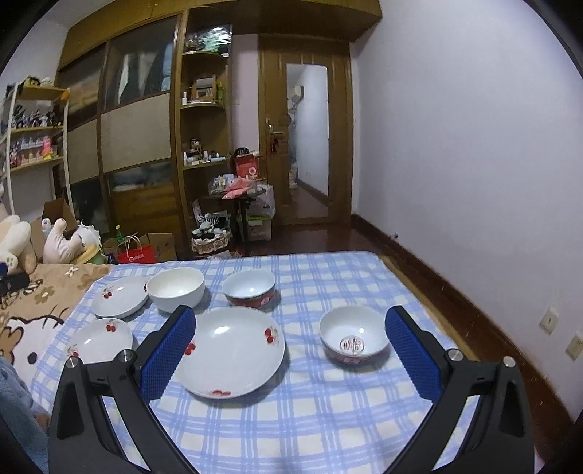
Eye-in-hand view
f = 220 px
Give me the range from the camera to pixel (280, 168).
about 204 centimetres
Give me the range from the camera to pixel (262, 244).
about 185 centimetres
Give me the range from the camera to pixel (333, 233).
about 210 centimetres
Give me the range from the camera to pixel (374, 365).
about 29 centimetres
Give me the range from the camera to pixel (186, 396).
about 25 centimetres
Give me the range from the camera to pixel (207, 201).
about 170 centimetres
